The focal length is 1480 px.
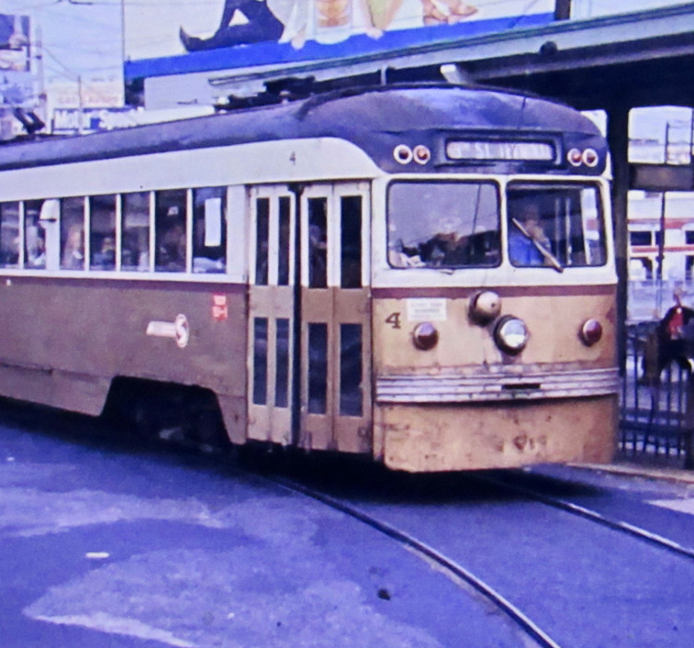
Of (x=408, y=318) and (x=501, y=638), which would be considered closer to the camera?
(x=501, y=638)

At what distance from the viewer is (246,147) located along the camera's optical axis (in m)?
10.6

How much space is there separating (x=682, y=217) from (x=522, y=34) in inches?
1405

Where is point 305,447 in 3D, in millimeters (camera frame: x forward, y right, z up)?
(10131, -286, -844)

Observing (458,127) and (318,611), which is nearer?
(318,611)

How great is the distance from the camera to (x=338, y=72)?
17.2m

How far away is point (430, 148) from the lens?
9689 millimetres

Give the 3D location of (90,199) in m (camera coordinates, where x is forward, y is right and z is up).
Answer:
(12.57, -2.19, 1.06)

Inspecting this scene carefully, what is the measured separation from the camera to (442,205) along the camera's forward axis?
9.76m

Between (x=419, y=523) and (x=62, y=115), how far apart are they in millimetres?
71890

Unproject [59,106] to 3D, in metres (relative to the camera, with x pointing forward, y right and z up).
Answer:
(79.11, -15.48, 11.67)

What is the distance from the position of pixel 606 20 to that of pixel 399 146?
5247mm

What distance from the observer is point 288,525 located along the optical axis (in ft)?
30.3

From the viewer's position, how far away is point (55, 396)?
1337 cm

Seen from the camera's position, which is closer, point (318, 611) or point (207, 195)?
point (318, 611)

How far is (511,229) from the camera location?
32.5 feet

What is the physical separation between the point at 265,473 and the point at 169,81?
44.5 m

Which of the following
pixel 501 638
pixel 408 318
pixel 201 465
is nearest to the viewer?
pixel 501 638

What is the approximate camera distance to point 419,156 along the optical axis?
967 cm

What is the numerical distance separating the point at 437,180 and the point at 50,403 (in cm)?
534

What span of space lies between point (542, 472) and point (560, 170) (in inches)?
112

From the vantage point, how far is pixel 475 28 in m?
43.6

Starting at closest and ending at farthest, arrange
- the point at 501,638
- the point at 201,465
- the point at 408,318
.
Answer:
the point at 501,638 < the point at 408,318 < the point at 201,465
